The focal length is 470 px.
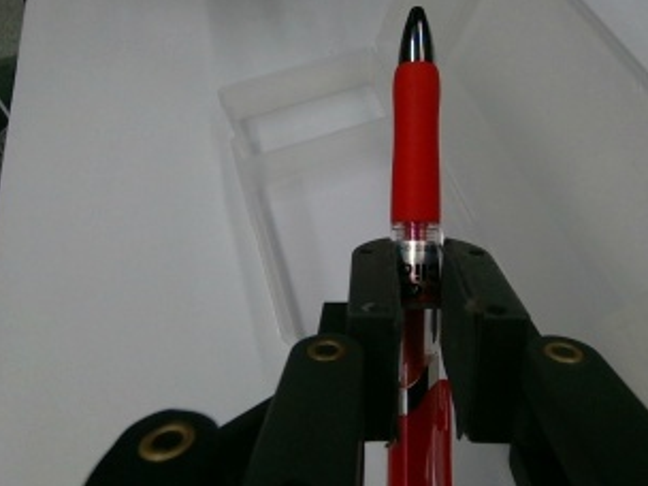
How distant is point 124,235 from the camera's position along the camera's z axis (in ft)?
0.661

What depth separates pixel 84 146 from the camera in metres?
0.228

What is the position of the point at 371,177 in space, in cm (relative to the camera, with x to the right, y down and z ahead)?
(2.1, -2.8, 19.7)

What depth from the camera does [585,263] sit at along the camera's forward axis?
0.166 meters

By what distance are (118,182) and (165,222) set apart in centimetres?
3.4

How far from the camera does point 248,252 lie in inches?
7.45

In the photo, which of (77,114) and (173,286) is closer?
(173,286)

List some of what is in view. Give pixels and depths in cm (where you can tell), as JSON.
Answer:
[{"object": "pen", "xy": [414, 124], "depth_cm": 9.6}, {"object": "open transparent plastic case", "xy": [602, 201]}]

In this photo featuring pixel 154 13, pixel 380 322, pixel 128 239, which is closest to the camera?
pixel 380 322

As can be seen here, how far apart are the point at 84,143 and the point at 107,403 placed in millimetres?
125

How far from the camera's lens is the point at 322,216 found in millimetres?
192

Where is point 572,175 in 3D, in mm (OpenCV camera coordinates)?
(104, -28, 184)

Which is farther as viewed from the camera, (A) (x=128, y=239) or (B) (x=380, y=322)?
(A) (x=128, y=239)

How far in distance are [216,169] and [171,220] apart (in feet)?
0.099

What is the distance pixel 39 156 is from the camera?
22.9 centimetres

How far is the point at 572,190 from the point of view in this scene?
0.594ft

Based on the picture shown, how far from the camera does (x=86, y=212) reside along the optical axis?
0.210 m

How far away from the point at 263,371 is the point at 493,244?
9.8 centimetres
